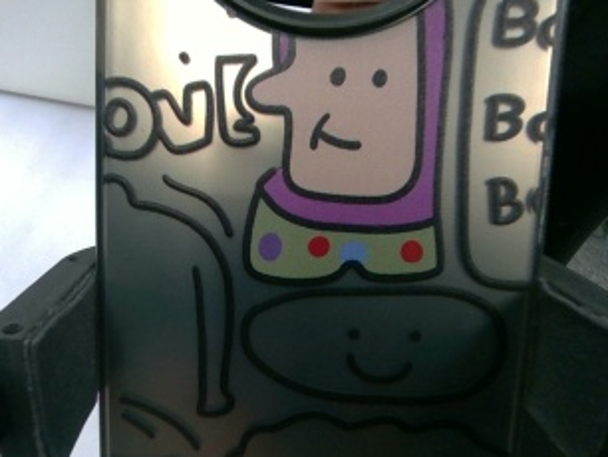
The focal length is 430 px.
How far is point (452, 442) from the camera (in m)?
0.08
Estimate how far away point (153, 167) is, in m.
0.07
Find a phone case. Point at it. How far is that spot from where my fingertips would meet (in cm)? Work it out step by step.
Where the fingertips would meet: pixel (289, 267), depth ≈ 11.4 cm
Phone case: pixel (324, 144), depth ≈ 7.2 cm
Ahead = object depth - fingertip depth = 7.2 - 11.4 = -4.2 cm
Right of the fingertips ≈ 0.2 cm
Down from the fingertips ≈ -2.3 cm
Straight-line distance = sqrt(ahead^2 + right^2 + down^2) = sqrt((-4.2)^2 + 0.2^2 + (-2.3)^2) = 4.8 cm
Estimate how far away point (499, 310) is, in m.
0.07
